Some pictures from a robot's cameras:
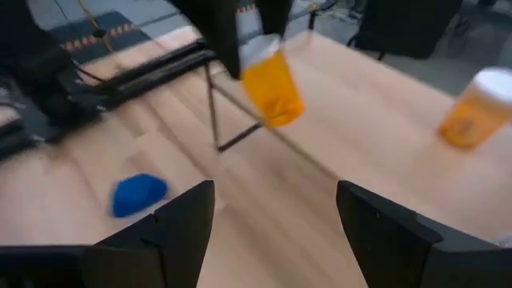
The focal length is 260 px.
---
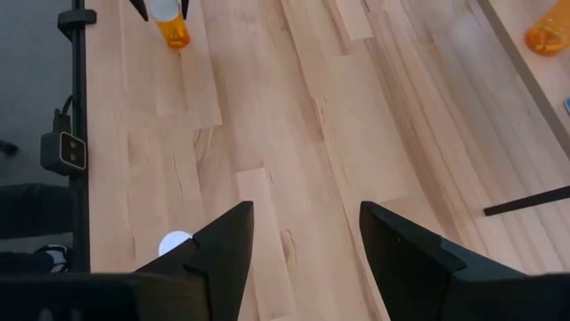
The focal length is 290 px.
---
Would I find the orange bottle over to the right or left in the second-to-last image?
Right.

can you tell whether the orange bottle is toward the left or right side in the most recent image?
Left.

